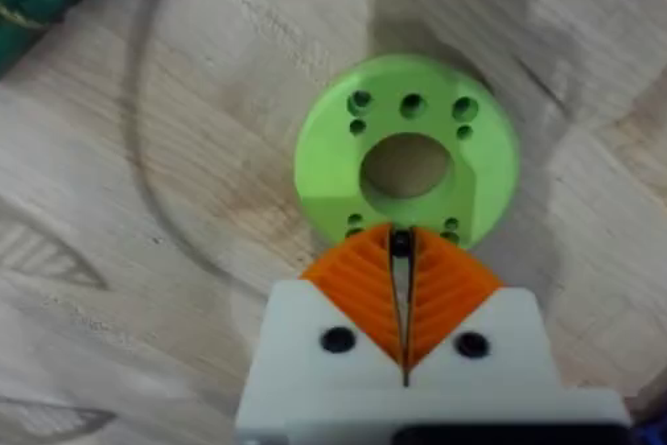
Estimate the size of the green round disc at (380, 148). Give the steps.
Physical size ≈ 8.4 cm
Edge pixels: (298, 146), (517, 154)
Size in the image = sqrt((517 - 298)^2 + (154 - 146)^2) = 219 px
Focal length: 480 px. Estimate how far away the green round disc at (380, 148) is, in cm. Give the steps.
Distance from the camera = focal length * physical size / size in the image = 480 * 8.4 / 219 = 18.4 cm
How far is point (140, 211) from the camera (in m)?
0.217
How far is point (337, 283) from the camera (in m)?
0.136
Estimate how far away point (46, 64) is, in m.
0.185
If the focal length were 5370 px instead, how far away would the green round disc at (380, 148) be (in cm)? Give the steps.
Distance from the camera = focal length * physical size / size in the image = 5370 * 8.4 / 219 = 206.0 cm
